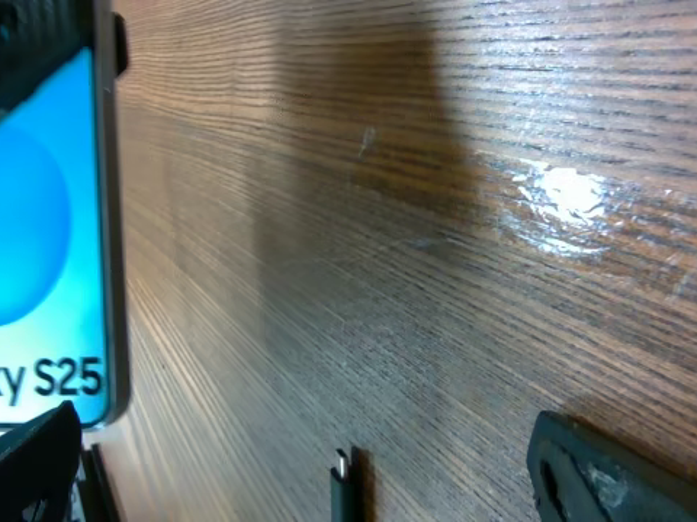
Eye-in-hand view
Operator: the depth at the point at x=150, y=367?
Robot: 31.5 cm.
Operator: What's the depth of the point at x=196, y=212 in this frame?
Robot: 24.7 cm.
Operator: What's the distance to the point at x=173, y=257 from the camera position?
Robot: 27.6 cm.
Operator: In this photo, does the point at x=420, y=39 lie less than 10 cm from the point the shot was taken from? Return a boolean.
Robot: False
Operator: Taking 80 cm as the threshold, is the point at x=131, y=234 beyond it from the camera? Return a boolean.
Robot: False
